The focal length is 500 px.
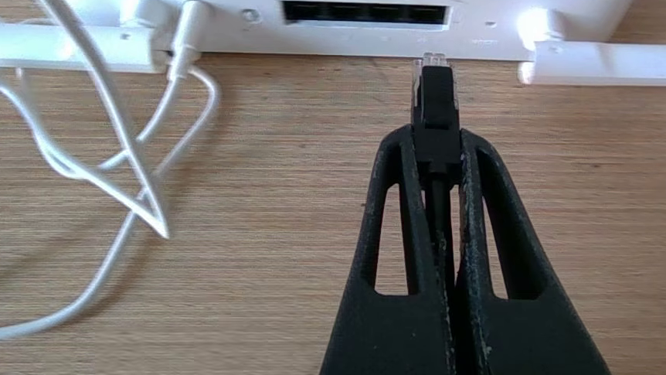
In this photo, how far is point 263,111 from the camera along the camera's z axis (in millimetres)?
176

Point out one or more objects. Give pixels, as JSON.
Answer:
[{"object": "ethernet cable", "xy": [436, 105]}]

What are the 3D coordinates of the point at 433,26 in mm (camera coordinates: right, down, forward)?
(35, -55, 167)

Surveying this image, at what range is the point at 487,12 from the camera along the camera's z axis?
0.517ft

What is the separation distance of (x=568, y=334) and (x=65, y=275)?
13.9cm

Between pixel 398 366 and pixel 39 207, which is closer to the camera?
pixel 398 366

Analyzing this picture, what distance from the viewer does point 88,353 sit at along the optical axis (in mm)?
144

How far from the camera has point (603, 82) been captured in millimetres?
149

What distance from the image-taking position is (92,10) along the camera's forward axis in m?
0.175

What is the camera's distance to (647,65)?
5.73 inches

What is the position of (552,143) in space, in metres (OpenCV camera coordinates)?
(0.075, -0.015, 0.163)

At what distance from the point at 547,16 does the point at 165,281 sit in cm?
14.2

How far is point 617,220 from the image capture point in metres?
0.149

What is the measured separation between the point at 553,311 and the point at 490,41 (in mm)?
119

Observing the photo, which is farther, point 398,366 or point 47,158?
point 47,158

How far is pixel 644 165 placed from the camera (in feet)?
0.511

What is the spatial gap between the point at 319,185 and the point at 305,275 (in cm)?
2.9
